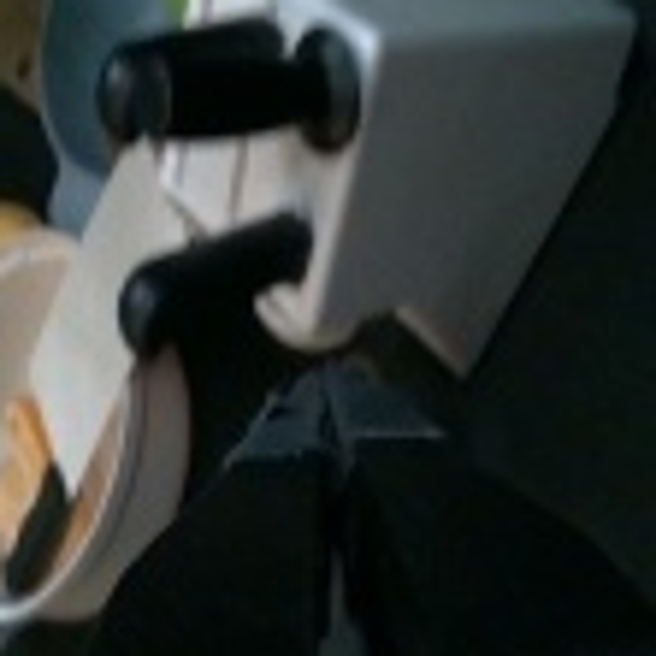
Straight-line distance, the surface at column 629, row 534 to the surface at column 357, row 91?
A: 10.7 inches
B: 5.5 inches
B
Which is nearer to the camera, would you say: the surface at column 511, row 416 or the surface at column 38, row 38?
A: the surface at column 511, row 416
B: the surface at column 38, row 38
A
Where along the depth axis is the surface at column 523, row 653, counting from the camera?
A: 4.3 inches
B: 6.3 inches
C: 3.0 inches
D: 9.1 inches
C
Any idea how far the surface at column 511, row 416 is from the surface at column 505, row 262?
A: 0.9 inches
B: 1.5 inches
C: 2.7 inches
B
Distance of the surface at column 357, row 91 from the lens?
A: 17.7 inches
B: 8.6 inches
B
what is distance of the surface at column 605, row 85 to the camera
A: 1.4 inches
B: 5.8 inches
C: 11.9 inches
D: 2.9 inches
C
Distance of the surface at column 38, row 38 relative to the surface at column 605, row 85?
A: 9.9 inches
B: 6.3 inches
A
